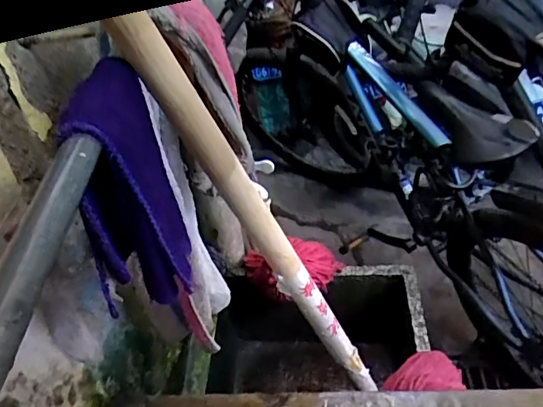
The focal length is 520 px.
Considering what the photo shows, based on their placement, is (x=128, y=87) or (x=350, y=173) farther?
(x=350, y=173)

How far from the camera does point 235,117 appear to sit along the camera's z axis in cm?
48.5

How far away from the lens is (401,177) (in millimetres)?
1280

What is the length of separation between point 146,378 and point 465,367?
3.073 feet

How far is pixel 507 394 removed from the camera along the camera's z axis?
1.856 ft

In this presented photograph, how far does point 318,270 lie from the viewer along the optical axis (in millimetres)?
1078

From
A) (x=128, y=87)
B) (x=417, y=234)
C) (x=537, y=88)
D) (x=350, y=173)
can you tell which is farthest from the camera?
(x=350, y=173)

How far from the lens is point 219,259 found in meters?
1.13

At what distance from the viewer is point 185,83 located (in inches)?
15.02

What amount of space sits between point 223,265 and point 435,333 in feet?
2.08

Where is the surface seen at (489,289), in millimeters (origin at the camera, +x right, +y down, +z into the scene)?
(533, 211, 1267)

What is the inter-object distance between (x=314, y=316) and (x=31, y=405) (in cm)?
30.2

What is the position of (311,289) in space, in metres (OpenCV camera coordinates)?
(0.043, 0.094, 0.565)

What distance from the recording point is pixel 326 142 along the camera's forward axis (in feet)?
6.17

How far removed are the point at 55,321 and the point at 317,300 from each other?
27.2 centimetres

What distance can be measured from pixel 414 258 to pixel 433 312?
227 millimetres

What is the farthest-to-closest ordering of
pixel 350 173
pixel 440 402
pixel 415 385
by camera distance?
pixel 350 173, pixel 415 385, pixel 440 402

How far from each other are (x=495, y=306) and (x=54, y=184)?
4.025ft

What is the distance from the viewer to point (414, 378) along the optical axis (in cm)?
88.0

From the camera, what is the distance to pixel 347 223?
179.9 centimetres

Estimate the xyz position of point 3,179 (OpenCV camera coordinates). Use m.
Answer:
(-0.214, -0.019, 0.414)

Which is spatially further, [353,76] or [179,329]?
[353,76]

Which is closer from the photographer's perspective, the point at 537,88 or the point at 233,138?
the point at 233,138
